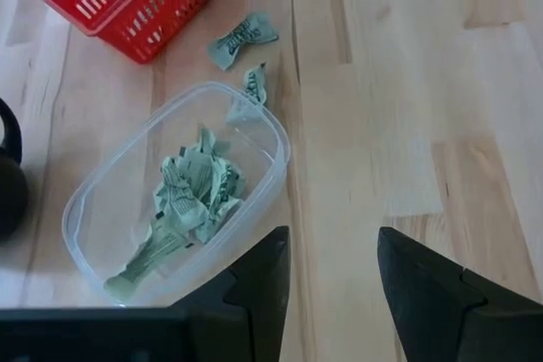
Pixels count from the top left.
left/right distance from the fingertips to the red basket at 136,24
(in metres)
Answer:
left 0.147 m
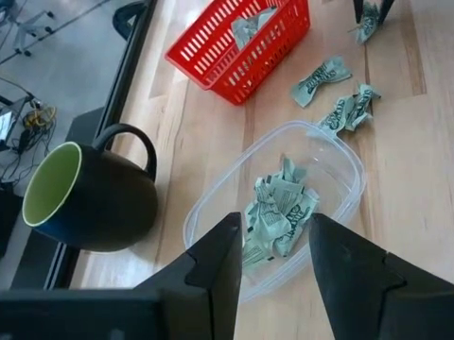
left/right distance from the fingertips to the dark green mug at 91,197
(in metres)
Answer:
left 0.150 m
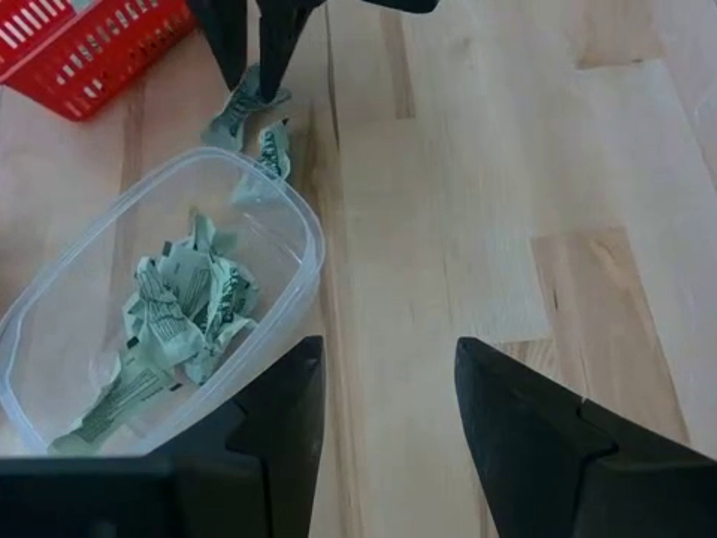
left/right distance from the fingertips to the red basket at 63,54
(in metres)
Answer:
left 0.167 m
